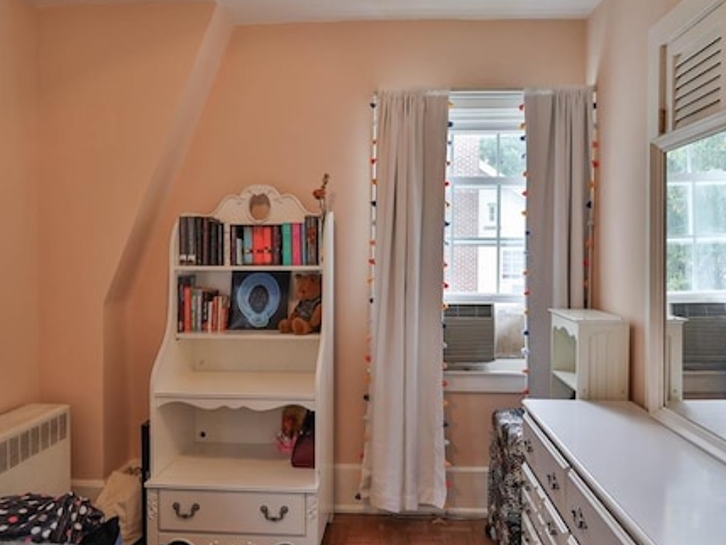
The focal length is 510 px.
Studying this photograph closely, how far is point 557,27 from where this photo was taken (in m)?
2.68

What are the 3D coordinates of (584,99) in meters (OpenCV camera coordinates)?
(1.12, -0.88, 2.57)

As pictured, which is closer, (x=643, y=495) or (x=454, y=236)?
(x=643, y=495)

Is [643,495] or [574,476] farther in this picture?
[574,476]

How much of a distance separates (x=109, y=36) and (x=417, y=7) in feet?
5.05

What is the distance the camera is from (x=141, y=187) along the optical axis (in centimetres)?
252

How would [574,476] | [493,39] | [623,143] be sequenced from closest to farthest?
[574,476], [623,143], [493,39]

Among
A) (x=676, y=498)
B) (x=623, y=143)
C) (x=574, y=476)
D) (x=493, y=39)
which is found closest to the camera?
(x=676, y=498)

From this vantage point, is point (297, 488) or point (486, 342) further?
point (486, 342)

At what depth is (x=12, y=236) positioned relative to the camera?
7.87 ft

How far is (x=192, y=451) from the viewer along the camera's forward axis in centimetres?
270

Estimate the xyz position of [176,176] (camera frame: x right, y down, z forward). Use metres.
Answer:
(-1.02, -0.52, 2.78)

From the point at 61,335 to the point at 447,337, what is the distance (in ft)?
6.54

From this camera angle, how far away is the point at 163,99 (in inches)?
97.9

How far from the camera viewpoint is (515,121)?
110 inches

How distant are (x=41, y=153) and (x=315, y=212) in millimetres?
1405

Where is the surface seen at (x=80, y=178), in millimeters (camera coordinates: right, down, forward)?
(-1419, -471, 2559)

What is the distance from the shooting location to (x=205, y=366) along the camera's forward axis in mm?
2781

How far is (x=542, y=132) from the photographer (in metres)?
2.60

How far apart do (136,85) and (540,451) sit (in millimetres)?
2432

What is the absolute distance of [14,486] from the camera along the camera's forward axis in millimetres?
2109

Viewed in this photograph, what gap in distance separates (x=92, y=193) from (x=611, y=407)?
8.38ft

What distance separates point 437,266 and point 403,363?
525mm
